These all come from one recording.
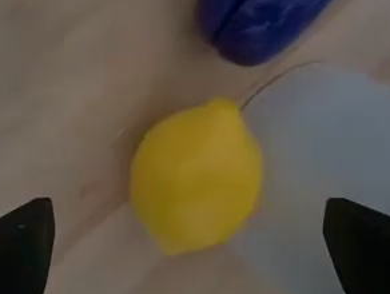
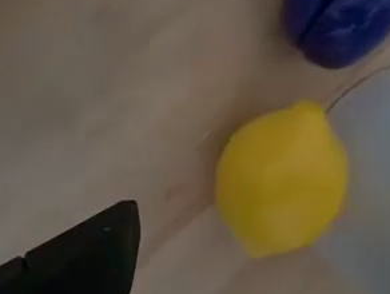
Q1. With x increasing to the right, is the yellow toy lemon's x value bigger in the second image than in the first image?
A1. Yes

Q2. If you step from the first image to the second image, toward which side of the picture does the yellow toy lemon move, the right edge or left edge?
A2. Right edge

